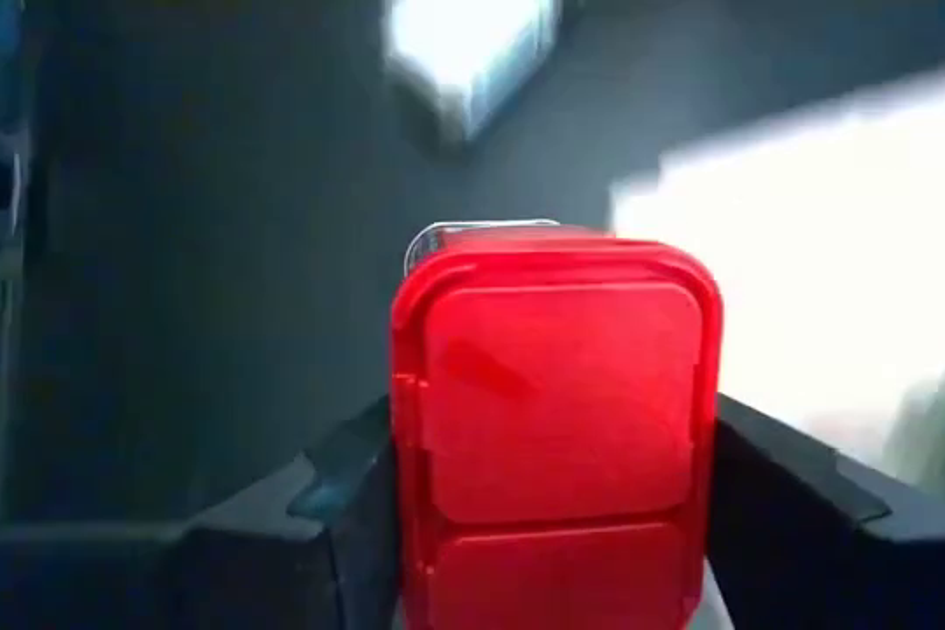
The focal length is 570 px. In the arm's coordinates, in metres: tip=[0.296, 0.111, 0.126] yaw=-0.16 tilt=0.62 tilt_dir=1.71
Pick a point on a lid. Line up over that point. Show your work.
Lid: at (555, 263)
Going straight down, the gripper lands at: (546, 412)
Gap right in the picture ≈ 0.006 m
Gap up in the picture ≈ 0.017 m
Picture right, in the arm's axes = (cos(yaw), sin(yaw)) = (cos(-0.16), sin(-0.16)) = (0.987, -0.159)
Picture up, in the arm's axes = (-sin(yaw), cos(yaw)) = (0.159, 0.987)
Move = gap right * picture right + gap up * picture up = 0.006 * (0.987, -0.159) + 0.017 * (0.159, 0.987) = (0.009, 0.016) m
New position = tip + move = (0.296, 0.111) + (0.009, 0.016) = (0.305, 0.127) m
Distance to move = sqrt(0.009^2 + 0.016^2) = 0.018 m
Lined up before moving (within 0.02 m)? 0.018 < 0.02, so yes
